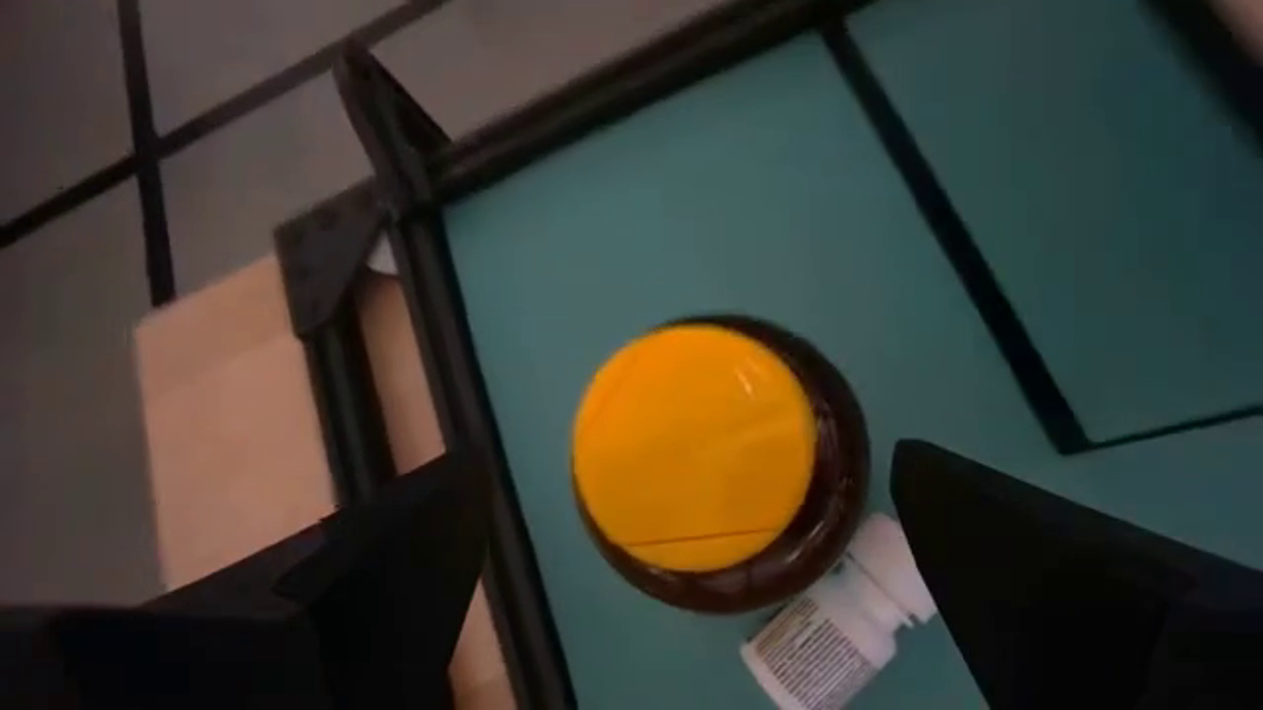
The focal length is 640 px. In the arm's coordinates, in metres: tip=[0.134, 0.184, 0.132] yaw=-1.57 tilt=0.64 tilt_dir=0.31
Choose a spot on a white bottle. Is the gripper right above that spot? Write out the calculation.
White bottle: at (821, 649)
Where the gripper would land: (705, 477)
Error right in the image ~ 0.022 m
Error up in the image ~ -0.047 m
Image right, in the arm's axes = (cos(yaw), sin(yaw)) = (cos(-1.57), sin(-1.57)) = (0.001, -1.000)
Image up, in the arm's axes = (-sin(yaw), cos(yaw)) = (1.000, 0.001)
Move = error right * image right + error up * image up = 0.022 * (0.001, -1.000) + (-0.047) * (1.000, 0.001) = (-0.047, -0.022) m
New position = tip + move = (0.134, 0.184) + (-0.047, -0.022) = (0.087, 0.162) m
Distance to move = sqrt((-0.047)**2 + (-0.022)**2) = 0.052 m
Lined up (within 0.02 m)? 0.052 >= 0.02, so no
